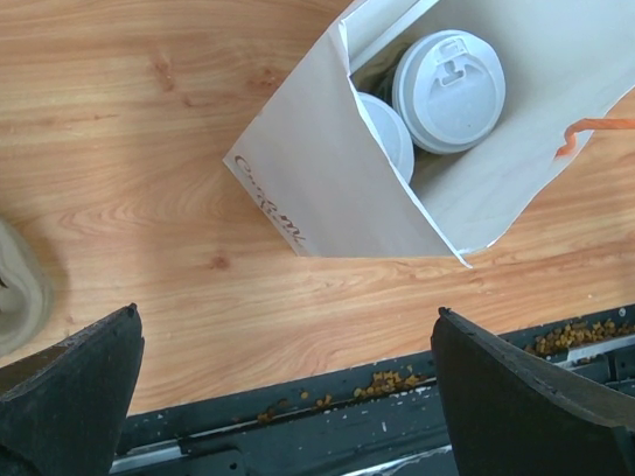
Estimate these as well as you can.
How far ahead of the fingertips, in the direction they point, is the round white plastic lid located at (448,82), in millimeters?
Around 255mm
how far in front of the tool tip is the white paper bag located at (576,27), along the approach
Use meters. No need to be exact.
Around 0.25m
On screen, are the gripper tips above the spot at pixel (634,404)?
Yes
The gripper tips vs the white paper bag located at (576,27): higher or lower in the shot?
Lower
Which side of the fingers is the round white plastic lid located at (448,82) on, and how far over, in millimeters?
116mm right
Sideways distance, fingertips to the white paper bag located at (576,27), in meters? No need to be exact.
0.19m right
